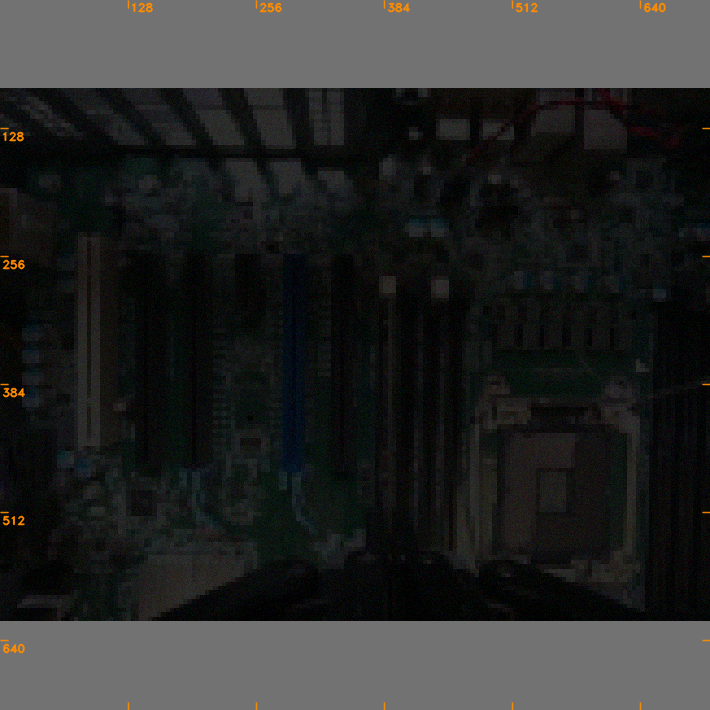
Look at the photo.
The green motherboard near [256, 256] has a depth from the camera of 7.3 inches.
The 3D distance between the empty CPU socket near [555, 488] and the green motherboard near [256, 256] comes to 6.6 inches.
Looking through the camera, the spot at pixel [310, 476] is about 7.6 inches away.
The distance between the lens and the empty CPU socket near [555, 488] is 7.7 inches.
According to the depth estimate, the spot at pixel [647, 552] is 7.8 inches from the camera.
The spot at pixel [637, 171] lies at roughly 7.5 inches from the camera.
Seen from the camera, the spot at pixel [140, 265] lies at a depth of 7.0 inches.
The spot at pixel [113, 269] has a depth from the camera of 7.1 inches.
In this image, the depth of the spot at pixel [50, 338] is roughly 7.3 inches.
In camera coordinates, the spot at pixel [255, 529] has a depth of 7.6 inches.
